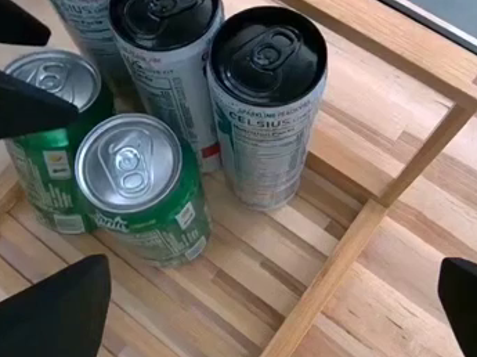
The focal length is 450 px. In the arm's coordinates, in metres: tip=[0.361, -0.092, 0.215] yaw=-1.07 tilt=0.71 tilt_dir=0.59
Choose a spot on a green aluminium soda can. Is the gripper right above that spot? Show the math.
Green aluminium soda can: pixel (55, 71)
Spot straight below the gripper: (282, 326)
Error right in the image ~ -0.122 m
Error up in the image ~ 0.127 m
Image right, in the arm's axes = (cos(yaw), sin(yaw)) = (cos(-1.07), sin(-1.07)) = (0.480, -0.877)
Image up, in the arm's axes = (-sin(yaw), cos(yaw)) = (0.877, 0.480)
Move = error right * image right + error up * image up = -0.122 * (0.480, -0.877) + 0.127 * (0.877, 0.480) = (0.053, 0.168) m
Goal = tip + move = (0.361, -0.092) + (0.053, 0.168) = (0.414, 0.076) m
Length of the move = sqrt(0.053**2 + 0.168**2) = 0.176 m
Lined up (within 0.02 m)? 0.176 >= 0.02, so no
